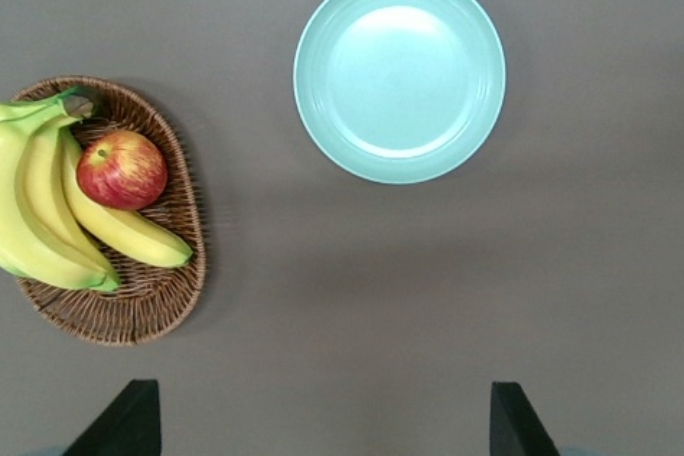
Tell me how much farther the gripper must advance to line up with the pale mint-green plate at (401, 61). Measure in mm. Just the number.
382
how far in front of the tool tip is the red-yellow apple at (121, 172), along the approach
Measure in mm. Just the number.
339
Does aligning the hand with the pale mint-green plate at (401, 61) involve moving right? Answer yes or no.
Yes.
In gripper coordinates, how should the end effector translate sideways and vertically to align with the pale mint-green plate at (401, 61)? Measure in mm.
47 right and 144 up
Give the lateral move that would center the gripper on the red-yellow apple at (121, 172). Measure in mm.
205 left
